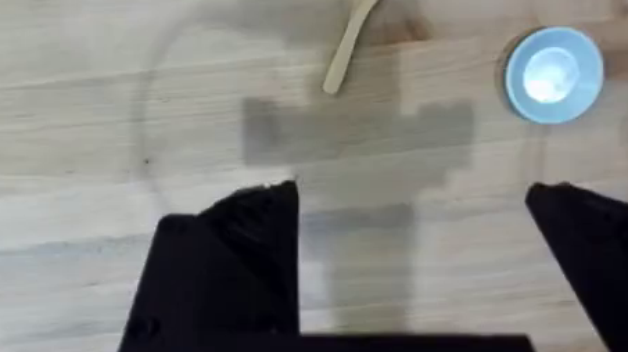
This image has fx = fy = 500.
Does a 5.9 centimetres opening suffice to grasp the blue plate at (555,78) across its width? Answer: no
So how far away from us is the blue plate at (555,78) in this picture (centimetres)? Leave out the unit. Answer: 41.9
